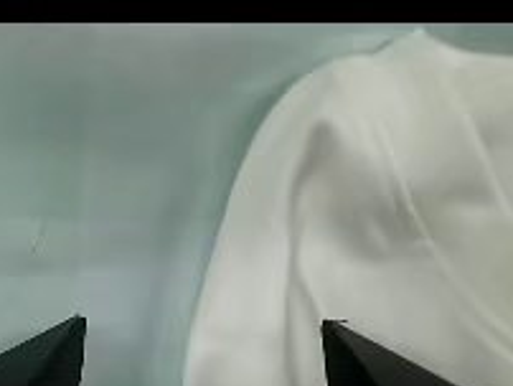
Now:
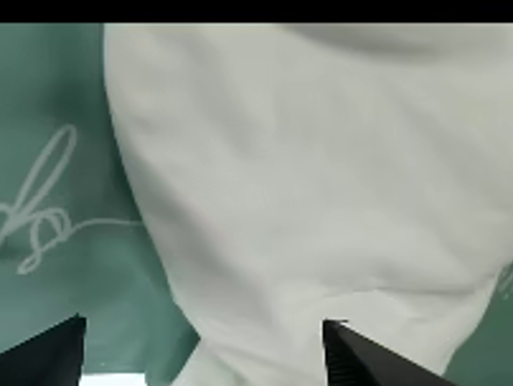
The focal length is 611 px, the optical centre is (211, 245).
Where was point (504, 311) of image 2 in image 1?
out of view
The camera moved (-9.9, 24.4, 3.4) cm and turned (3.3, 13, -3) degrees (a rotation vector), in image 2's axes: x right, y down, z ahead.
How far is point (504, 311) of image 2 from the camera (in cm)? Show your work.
Same point in image 1: out of view, so can't triangulate
Estimated depth: about 34.9 cm
